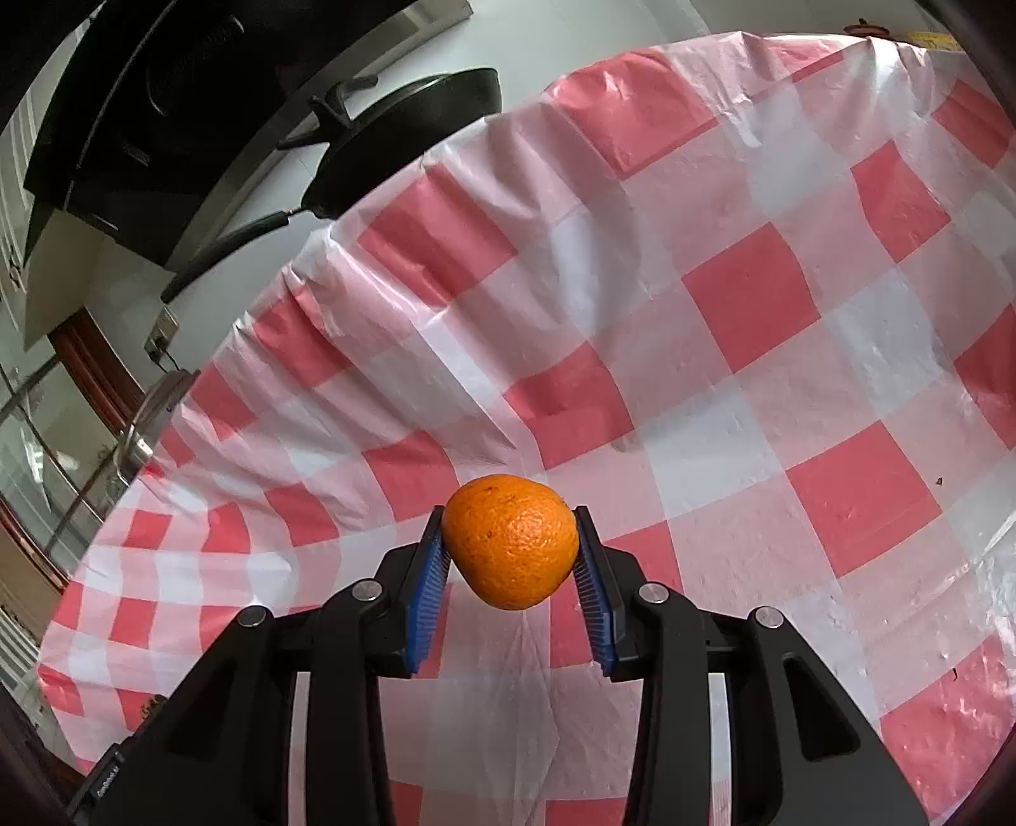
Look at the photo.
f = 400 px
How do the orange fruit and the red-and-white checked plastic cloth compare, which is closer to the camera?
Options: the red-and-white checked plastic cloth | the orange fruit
the orange fruit
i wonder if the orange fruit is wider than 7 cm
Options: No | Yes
No
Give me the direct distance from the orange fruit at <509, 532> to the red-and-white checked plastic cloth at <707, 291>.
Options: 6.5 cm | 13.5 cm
13.5 cm
